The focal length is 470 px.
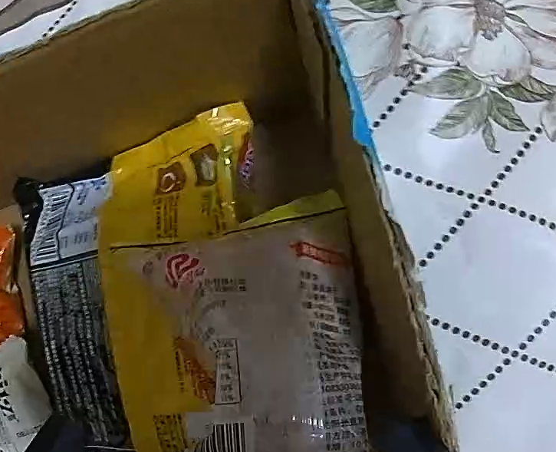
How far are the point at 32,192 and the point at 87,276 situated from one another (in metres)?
0.057

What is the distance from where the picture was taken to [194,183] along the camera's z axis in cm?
17.9

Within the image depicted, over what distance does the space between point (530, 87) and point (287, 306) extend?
0.147m

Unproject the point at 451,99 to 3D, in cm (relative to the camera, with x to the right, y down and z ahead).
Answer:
(7.5, -5.6, 19.2)

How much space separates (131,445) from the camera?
0.578 ft

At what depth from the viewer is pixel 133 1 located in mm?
121

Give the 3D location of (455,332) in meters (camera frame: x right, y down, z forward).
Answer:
(0.074, 0.042, 0.184)

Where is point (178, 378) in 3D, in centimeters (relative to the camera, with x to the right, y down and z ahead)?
(-3.7, 5.6, 16.7)

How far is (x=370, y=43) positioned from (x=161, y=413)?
0.178m

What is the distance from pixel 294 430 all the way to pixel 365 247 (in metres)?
0.055

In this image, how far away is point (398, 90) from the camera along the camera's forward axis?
0.196 meters

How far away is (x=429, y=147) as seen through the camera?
0.193 meters

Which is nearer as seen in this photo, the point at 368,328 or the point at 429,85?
the point at 368,328

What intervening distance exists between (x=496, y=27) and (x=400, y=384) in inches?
6.47

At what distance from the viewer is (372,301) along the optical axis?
0.456 ft

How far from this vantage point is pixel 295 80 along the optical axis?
7.01 inches

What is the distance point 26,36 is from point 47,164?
8.6 cm

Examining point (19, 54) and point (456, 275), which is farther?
point (456, 275)

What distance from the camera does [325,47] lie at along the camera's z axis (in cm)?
11.5

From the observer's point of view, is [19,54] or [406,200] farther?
[406,200]

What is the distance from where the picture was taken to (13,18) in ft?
0.718
